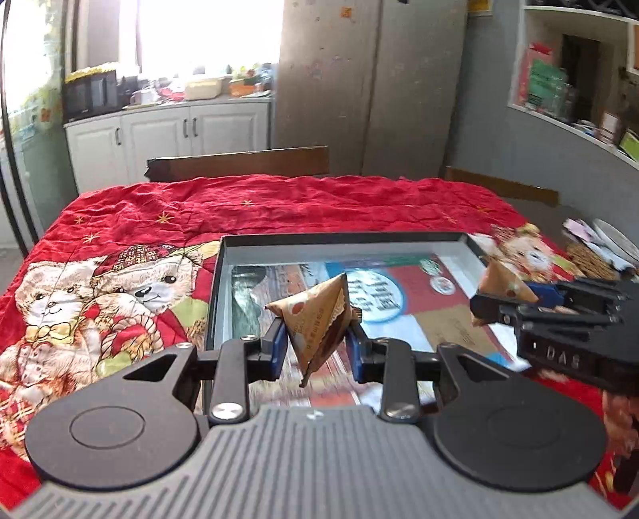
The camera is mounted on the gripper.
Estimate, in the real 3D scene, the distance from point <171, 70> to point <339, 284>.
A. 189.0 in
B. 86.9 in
B. 86.9 in

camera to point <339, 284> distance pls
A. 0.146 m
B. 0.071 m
A. 0.146 m

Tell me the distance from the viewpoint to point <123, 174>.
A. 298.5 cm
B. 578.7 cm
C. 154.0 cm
C. 154.0 cm

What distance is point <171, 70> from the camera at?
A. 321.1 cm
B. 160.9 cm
B. 160.9 cm

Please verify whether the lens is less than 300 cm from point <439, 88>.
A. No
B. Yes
B. Yes

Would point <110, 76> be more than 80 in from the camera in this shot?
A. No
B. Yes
A. No

